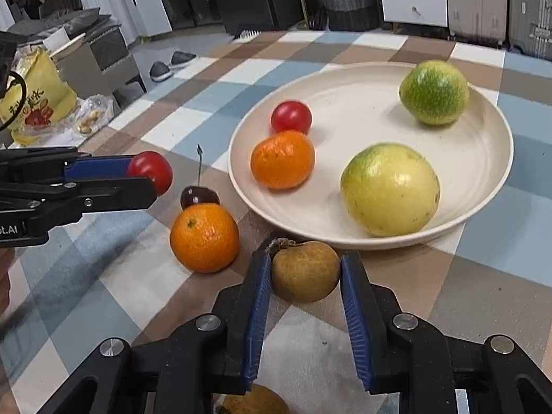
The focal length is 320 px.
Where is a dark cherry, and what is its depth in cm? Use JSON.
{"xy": [199, 195], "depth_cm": 25.2}
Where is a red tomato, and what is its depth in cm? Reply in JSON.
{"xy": [152, 170], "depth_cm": 15.2}
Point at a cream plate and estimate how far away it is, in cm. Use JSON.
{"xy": [489, 157], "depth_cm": 24.5}
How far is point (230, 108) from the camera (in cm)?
41.8
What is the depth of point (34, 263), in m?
0.275
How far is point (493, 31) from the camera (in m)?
1.552
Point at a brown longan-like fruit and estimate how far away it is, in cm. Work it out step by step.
Location: (305, 270)
Endpoints: (305, 303), (306, 241)
Span in the image = sqrt((306 - 305)**2 + (303 - 241)**2) = 62 px
True span ~ 2.8 cm
Distance = focal length * true span / span in the image = 320 * 2.8 / 62 = 14.5 cm
